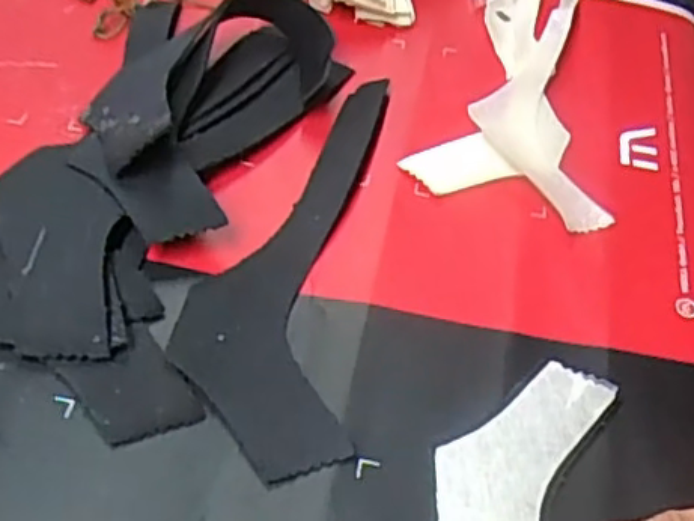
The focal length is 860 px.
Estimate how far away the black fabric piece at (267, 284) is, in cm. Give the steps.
Edges: (351, 95), (315, 471)
Physical span ≈ 13.8 cm
Span in the image = √((351 − 315)² + (471 − 95)²) = 378 px
Distance = focal length × physical span ÷ span in the image = 860 × 13.8 ÷ 378 = 31.4 cm
